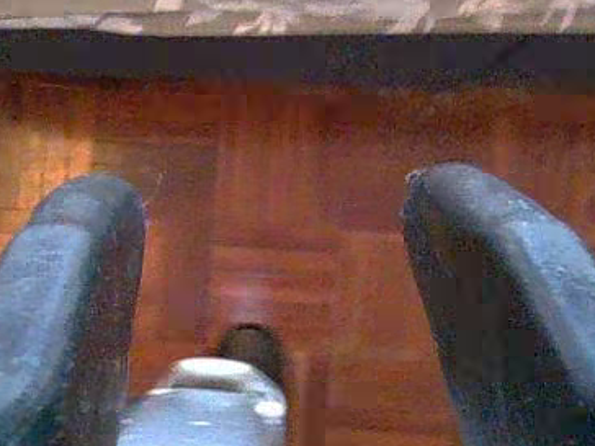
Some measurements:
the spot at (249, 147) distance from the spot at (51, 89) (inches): 8.4
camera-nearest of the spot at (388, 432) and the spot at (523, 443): spot at (523, 443)
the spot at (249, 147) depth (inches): 27.1
